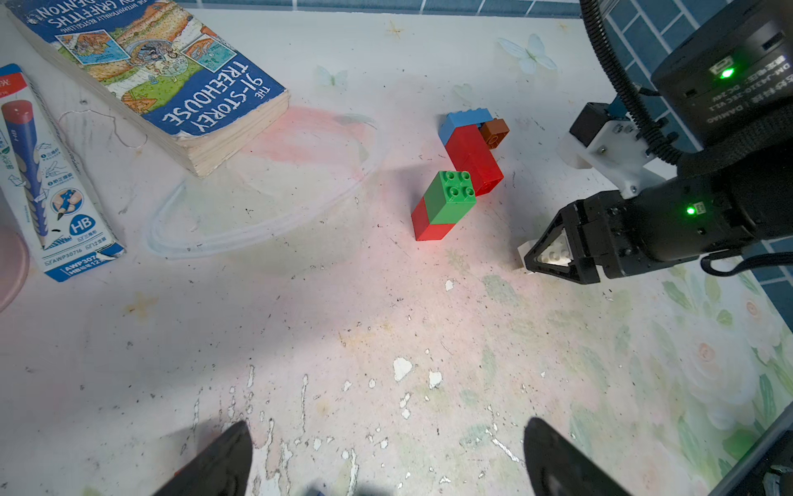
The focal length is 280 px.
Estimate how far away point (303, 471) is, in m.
0.224
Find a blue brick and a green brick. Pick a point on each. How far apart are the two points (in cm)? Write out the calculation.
Blue brick: pixel (458, 119), depth: about 35.0 cm
Green brick: pixel (450, 199), depth: about 25.1 cm
Difference in the image plane: about 12.0 cm
Depth difference = 35.0 - 25.1 = 9.9 cm
Distance = sqrt(difference in the image plane^2 + depth difference^2) = sqrt(12.0^2 + 9.9^2) = 15.6 cm
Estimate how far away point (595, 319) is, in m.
0.347
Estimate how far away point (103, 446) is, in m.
0.200
